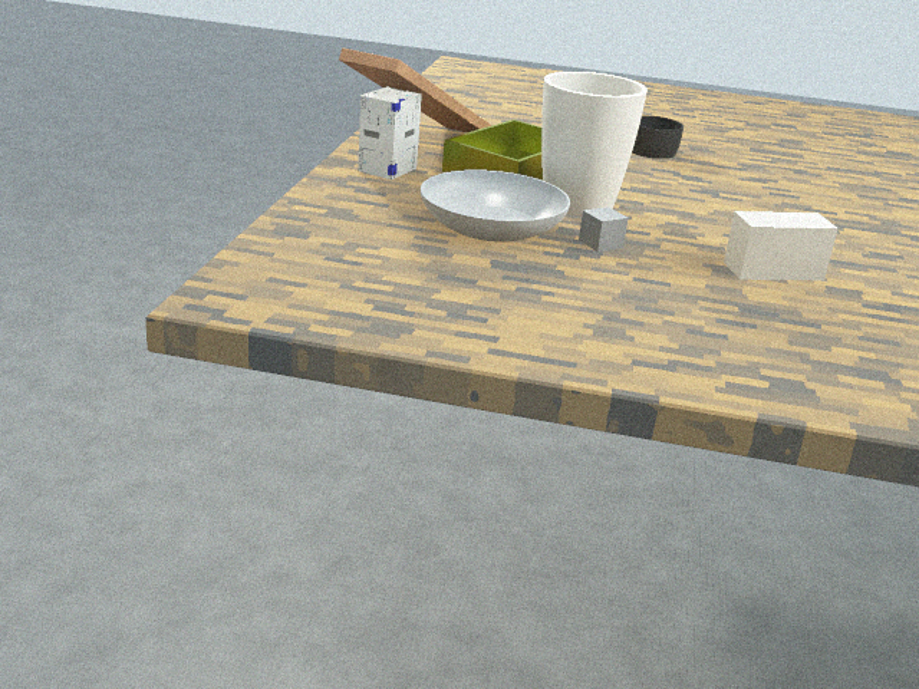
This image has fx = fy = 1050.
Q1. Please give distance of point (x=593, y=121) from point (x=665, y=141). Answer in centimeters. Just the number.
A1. 25.5

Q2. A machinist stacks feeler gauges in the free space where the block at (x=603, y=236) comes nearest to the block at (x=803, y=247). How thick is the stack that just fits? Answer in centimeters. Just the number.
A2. 8.7

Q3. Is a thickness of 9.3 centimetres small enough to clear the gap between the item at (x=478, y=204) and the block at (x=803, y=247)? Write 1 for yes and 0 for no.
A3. 1

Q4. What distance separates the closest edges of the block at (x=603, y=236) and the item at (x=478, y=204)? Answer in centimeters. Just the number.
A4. 1.3

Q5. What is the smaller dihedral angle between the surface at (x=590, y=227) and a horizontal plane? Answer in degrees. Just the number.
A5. 90

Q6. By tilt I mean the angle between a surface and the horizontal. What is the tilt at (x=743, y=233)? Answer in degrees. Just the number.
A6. 89

